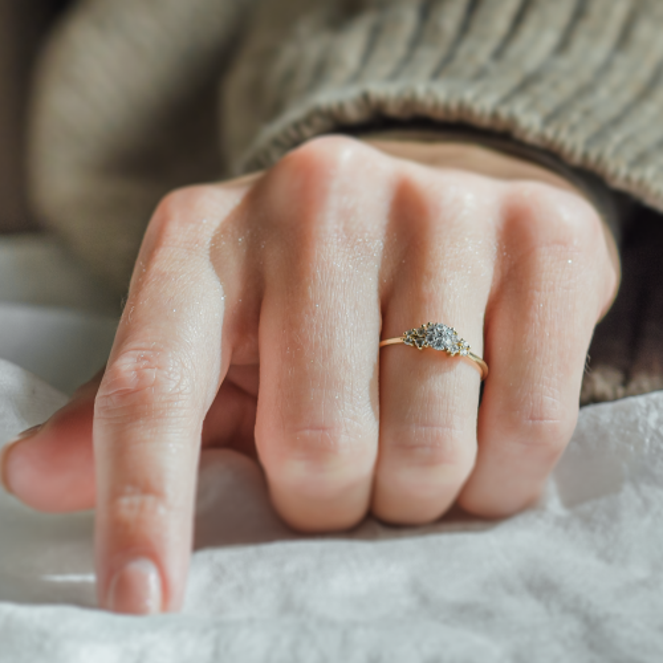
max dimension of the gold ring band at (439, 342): 0.7 inches
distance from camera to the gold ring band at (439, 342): 6.2 inches
